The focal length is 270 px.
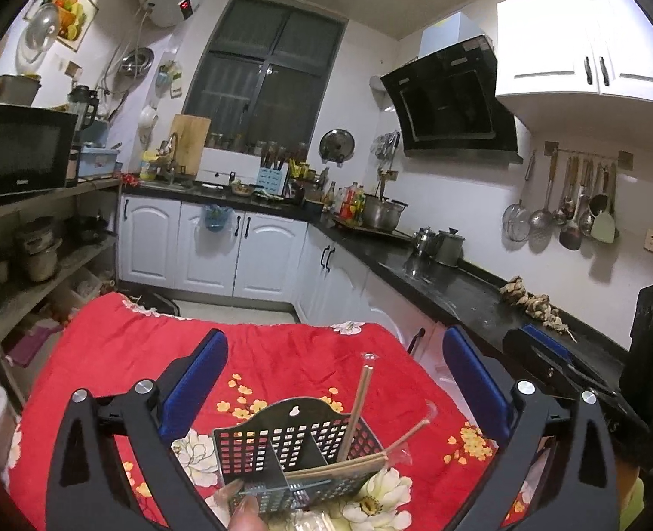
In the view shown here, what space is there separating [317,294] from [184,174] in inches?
54.81

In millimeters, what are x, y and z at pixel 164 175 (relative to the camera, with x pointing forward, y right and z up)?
(1632, -1220, 665)

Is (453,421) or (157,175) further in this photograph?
(157,175)

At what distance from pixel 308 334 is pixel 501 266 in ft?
2.925

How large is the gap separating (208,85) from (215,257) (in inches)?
60.11

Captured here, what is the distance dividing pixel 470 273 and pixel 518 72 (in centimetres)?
91.5

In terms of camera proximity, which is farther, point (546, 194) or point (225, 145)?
point (225, 145)

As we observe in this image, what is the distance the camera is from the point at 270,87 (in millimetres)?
1879

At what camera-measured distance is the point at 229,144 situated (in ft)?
6.155

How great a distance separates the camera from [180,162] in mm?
1706

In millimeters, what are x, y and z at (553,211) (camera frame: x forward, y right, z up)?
(725, 870, 201)

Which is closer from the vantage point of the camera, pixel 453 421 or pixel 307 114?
pixel 453 421

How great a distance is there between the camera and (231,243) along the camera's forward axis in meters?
1.571

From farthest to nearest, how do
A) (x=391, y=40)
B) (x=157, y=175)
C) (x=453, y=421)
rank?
(x=391, y=40)
(x=157, y=175)
(x=453, y=421)

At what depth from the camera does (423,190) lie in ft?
5.000

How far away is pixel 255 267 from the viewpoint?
1680 mm

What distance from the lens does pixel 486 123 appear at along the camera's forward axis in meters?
0.905

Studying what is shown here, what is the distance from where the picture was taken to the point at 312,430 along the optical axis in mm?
265

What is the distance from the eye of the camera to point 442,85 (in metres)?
1.002

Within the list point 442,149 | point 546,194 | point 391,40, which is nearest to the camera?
point 546,194

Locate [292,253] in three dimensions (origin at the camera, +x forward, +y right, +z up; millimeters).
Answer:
(1721, -221, 77)

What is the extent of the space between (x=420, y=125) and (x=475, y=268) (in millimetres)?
893

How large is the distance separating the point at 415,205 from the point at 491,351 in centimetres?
130.0
